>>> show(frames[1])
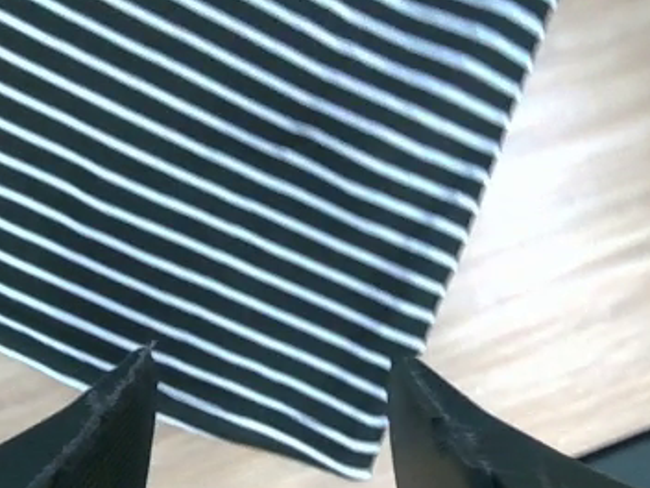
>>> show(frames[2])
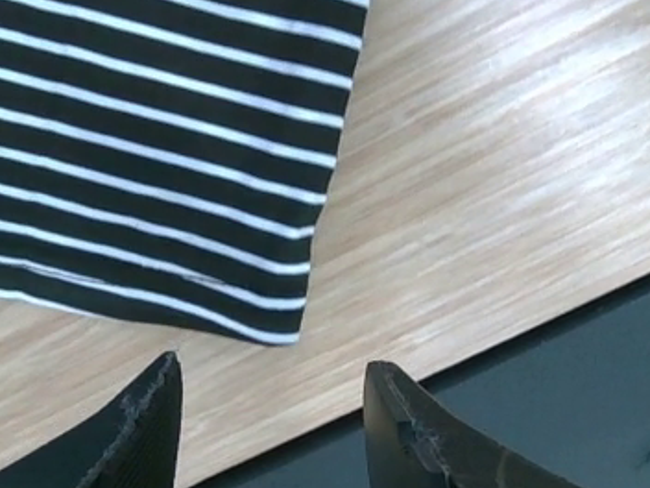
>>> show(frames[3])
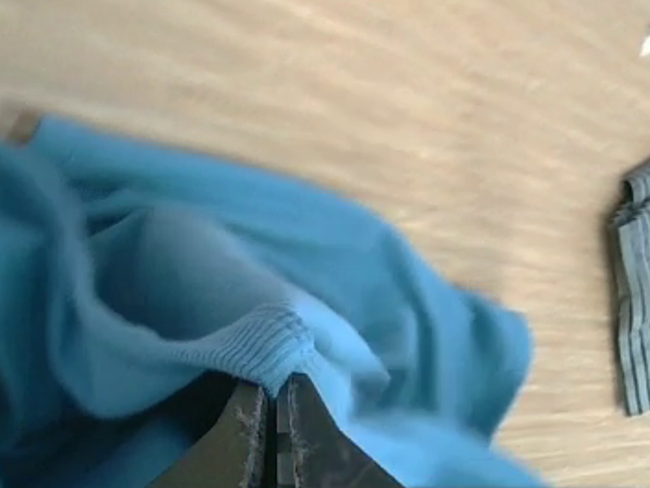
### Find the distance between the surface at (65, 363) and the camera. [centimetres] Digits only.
22.6

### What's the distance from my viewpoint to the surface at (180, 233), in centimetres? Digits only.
26.3

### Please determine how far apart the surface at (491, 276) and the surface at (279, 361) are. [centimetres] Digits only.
34.7

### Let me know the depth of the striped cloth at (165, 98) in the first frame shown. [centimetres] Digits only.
22.6

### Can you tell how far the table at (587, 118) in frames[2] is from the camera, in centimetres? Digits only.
18.9

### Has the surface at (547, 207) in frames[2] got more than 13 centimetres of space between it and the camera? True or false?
true

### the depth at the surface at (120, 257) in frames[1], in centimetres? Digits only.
23.1

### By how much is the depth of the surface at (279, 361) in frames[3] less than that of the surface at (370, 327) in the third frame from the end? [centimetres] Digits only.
10.4

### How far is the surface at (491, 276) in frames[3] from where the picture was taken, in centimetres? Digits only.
46.7

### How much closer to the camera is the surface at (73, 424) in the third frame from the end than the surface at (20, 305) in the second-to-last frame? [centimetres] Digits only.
9.4

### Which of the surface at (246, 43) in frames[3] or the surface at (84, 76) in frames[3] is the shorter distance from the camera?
surface at (84, 76) in frames[3]

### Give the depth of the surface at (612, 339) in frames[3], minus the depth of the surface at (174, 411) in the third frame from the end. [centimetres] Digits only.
34.8

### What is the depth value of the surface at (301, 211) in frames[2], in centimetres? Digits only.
19.2

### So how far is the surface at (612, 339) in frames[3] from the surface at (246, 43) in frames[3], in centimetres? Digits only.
41.0

